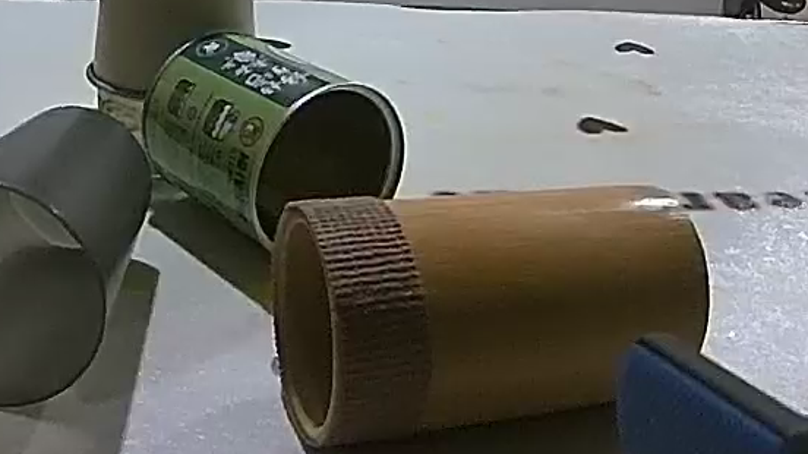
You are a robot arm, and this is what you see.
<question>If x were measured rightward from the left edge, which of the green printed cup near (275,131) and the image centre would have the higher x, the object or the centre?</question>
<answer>the centre</answer>
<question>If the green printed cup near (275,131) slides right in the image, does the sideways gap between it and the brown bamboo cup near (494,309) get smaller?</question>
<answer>yes</answer>
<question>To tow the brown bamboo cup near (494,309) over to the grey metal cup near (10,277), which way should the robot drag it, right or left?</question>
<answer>left</answer>
